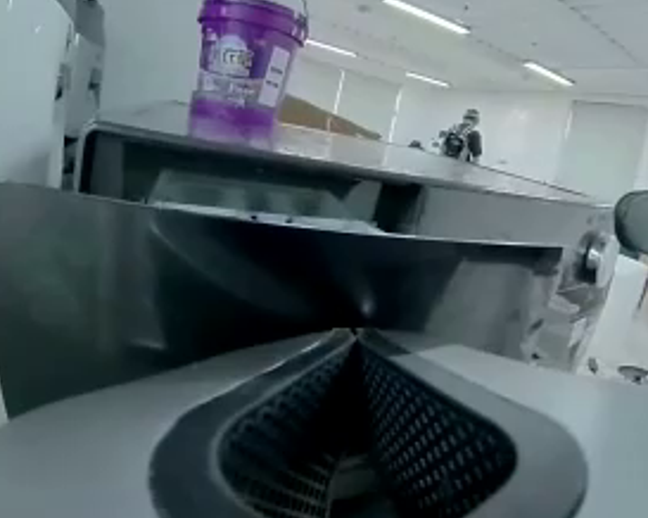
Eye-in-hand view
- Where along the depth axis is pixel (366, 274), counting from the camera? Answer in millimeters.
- The depth is 121 millimeters.
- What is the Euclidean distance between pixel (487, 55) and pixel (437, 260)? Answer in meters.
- About 5.551 meters.
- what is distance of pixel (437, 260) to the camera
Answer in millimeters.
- Estimated at 124 millimeters.
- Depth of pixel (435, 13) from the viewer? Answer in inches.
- Maybe 131.7 inches.
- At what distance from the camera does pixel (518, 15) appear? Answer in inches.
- About 113.4 inches.
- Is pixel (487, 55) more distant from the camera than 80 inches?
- Yes.
